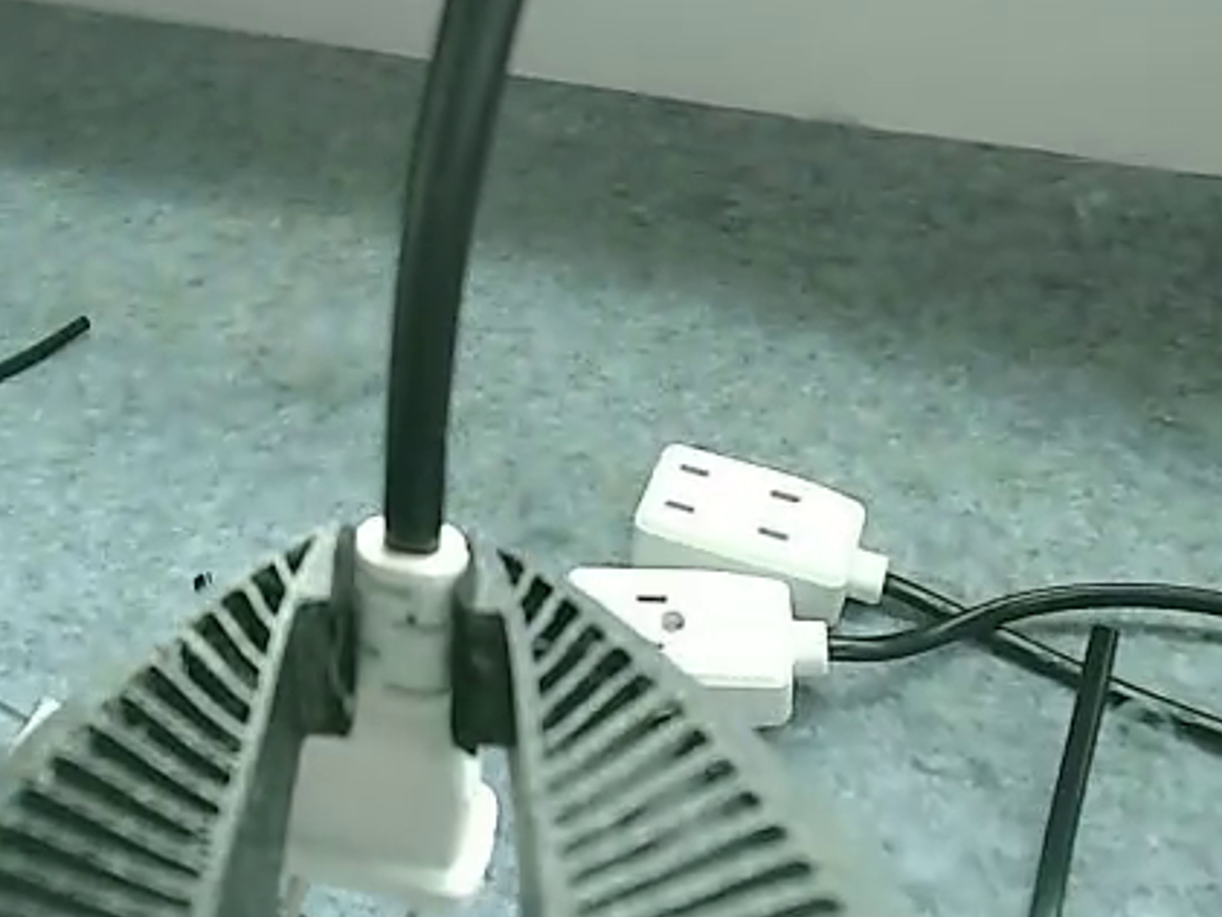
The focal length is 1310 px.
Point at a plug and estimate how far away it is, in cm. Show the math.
Pixel: (712, 512)
Edge pixels: (643, 497), (884, 573)
Apparent size = √((884 - 643)² + (573 - 497)²) = 253 px
Physical size ≈ 5.5 cm
Depth = focal length × physical size / apparent size = 1310 × 5.5 / 253 = 28.5 cm
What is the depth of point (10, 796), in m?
0.084
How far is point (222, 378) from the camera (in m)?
0.392
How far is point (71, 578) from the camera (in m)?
0.338
